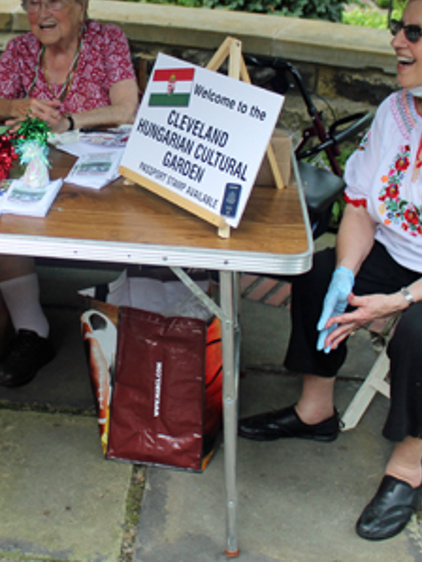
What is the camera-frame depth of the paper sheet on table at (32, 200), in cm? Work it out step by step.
Opposite edges: (1, 212), (62, 180)
Actual size parallel to the image plane ≈ 17.9 cm
Size in pixels = √((62 - 1)² + (212 - 180)²) = 69 px
Focal length ≈ 800 px
Depth = focal length × actual size / size in pixels = 800 × 17.9 / 69 = 207.5 cm
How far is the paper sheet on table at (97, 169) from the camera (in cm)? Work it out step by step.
Opposite edges: (64, 180), (119, 174)
Actual size parallel to the image plane ≈ 16.1 cm
Size in pixels = √((119 - 64)² + (180 - 174)²) = 55 px
Depth = focal length × actual size / size in pixels = 800 × 16.1 / 55 = 234.2 cm
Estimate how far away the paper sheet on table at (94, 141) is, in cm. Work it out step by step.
Opposite edges: (48, 142), (130, 131)
Actual size parallel to the image plane ≈ 27.0 cm
Size in pixels = √((130 - 48)² + (142 - 131)²) = 83 px
Depth = focal length × actual size / size in pixels = 800 × 27.0 / 83 = 260.2 cm
